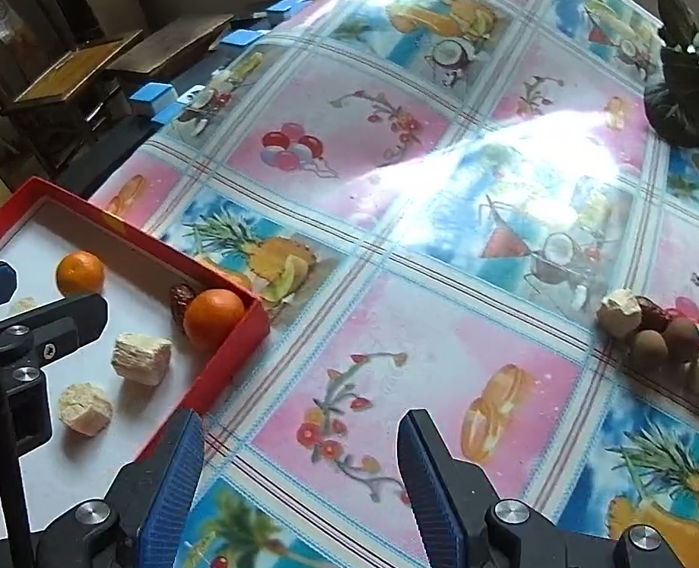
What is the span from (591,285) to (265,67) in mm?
298

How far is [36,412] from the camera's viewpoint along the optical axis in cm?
8.6

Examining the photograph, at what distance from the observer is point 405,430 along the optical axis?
115 mm

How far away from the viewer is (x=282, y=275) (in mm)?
283

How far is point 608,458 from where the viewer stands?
0.194 meters

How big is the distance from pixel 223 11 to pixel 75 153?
79.9 cm

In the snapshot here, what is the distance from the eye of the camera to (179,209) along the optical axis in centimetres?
32.4

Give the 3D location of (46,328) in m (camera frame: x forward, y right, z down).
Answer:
(0.121, -0.092, 0.013)

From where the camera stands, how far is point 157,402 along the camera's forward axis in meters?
0.235

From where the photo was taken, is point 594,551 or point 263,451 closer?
point 594,551

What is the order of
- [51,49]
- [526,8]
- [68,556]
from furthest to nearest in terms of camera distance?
1. [51,49]
2. [526,8]
3. [68,556]

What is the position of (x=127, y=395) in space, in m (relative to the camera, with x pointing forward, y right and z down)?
(0.237, -0.124, 0.063)

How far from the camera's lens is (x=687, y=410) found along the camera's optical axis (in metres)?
0.199

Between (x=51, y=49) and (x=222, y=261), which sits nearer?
(x=222, y=261)

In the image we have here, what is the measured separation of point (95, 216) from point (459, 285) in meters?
0.254

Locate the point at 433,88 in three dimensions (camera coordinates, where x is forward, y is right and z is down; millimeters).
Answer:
(346, 69, -154)

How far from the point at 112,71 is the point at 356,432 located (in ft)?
4.670

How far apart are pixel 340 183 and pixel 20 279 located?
254mm

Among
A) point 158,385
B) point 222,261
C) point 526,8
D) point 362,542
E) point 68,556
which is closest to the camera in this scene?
point 68,556

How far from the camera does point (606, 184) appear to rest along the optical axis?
294mm

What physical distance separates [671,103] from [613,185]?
0.126 metres

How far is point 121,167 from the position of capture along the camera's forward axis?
13.74 inches

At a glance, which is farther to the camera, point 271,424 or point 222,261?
point 222,261
